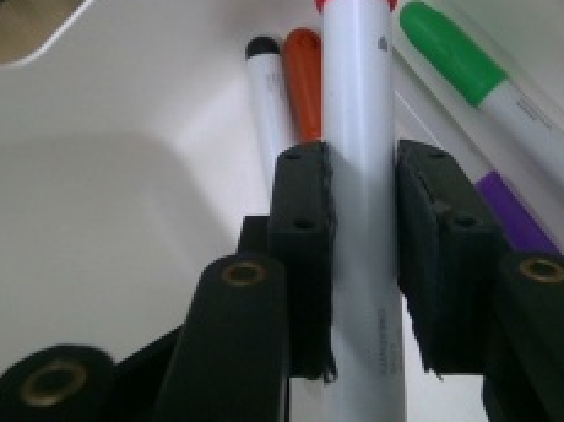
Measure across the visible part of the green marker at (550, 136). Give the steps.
Physical size ~ 1.4 cm
Opposite edges: (532, 155), (560, 127)
Size in the image = sqrt((560 - 532)**2 + (155 - 127)**2) = 40 px
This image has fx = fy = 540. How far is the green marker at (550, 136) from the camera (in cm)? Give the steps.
Depth = focal length * physical size / size in the image = 540 * 1.4 / 40 = 18.9 cm
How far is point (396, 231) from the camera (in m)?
0.10
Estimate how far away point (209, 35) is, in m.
0.21
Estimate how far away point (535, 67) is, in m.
0.20
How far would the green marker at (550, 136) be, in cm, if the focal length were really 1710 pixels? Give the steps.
Depth = focal length * physical size / size in the image = 1710 * 1.4 / 40 = 59.9 cm
